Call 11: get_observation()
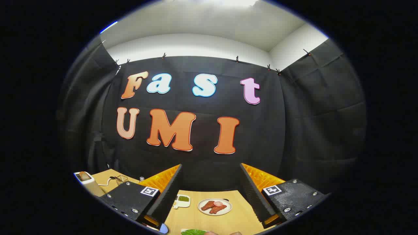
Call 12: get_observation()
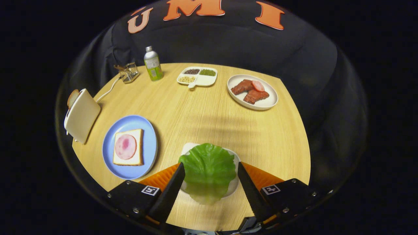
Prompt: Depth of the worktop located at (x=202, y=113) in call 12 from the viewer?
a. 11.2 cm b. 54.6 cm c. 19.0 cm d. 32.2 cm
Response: d

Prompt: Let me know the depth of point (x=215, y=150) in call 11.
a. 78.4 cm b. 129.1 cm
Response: a

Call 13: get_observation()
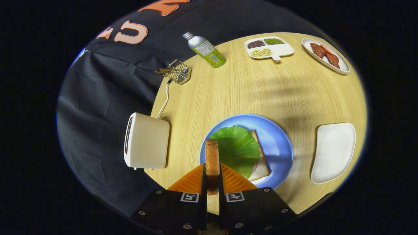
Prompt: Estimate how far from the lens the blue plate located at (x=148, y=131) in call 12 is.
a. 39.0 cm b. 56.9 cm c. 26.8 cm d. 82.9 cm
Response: c

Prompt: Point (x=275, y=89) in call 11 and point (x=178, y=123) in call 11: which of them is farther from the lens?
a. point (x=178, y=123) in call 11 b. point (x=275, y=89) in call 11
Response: b

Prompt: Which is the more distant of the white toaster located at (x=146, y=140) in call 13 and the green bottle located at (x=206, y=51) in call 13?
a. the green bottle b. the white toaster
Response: b

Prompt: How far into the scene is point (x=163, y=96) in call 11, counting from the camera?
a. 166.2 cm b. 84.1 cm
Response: b

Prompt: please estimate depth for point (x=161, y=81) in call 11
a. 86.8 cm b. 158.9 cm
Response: a

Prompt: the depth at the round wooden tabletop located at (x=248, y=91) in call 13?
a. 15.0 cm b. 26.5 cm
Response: b

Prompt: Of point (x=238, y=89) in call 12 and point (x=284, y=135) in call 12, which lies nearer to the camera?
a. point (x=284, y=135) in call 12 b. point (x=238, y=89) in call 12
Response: a

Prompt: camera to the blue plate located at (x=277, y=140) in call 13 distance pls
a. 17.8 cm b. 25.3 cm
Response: a

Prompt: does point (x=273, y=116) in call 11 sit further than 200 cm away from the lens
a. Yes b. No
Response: b

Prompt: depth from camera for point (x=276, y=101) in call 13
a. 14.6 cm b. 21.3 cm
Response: b

